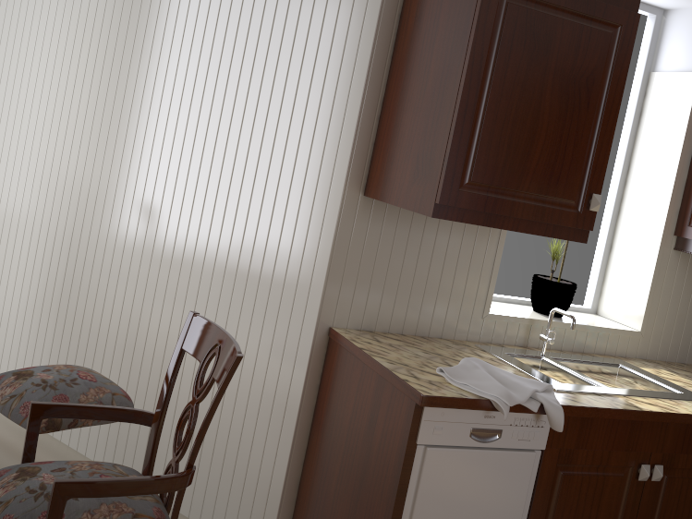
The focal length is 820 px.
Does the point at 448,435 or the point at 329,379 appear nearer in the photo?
the point at 448,435

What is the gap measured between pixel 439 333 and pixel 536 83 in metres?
0.98

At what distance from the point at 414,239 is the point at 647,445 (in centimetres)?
94

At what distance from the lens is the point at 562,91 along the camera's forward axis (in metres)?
2.34

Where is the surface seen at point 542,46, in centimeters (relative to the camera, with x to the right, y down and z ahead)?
(55, -60, 228)

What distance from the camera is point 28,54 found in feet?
11.5

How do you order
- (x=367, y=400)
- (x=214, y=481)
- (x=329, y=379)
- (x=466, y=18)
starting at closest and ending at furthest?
(x=466, y=18) → (x=367, y=400) → (x=329, y=379) → (x=214, y=481)

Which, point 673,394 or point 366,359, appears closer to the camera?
point 366,359

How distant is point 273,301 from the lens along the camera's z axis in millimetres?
2773

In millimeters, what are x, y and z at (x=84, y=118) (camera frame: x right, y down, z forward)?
(-1081, -580, 3295)

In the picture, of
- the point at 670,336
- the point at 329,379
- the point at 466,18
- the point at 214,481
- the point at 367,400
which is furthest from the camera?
the point at 670,336

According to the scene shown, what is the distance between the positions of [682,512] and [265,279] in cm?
151

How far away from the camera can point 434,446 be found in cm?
225

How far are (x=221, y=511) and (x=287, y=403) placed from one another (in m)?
0.49

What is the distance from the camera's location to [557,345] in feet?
10.2

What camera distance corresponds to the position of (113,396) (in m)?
2.35

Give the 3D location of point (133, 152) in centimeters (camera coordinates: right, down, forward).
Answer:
(-83, -42, 314)

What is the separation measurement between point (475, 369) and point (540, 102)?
79 cm

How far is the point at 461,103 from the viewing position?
2.21 meters

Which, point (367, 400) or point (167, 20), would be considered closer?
point (367, 400)

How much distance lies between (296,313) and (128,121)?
109cm

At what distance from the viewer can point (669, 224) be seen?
3.22 m

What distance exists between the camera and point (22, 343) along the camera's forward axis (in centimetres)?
350
